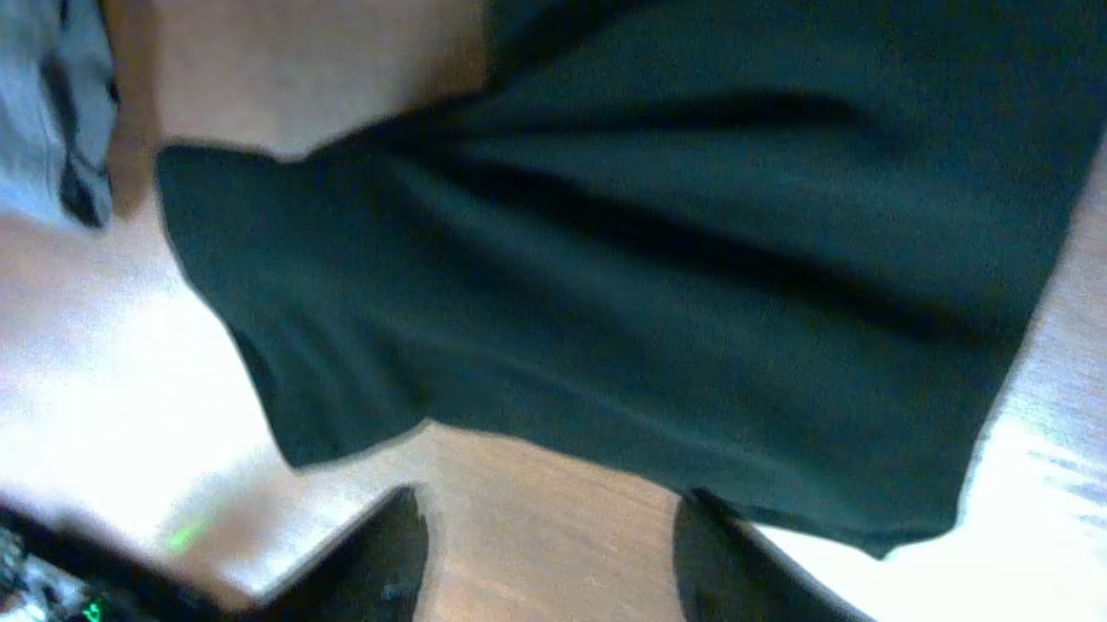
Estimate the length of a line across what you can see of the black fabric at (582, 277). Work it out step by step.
True size ~ 31.0 cm
Edge pixels: (189, 277), (1047, 277)
Size in the image = 1047 - 189 = 858 px
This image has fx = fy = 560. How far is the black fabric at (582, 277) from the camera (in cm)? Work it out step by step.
Distance from the camera = focal length * true size / size in the image = 560 * 31.0 / 858 = 20.2 cm
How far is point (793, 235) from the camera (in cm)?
20.0
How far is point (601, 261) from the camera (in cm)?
20.7
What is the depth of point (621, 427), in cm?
23.1
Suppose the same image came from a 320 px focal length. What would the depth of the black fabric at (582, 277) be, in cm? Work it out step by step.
Distance from the camera = focal length * true size / size in the image = 320 * 31.0 / 858 = 11.6 cm
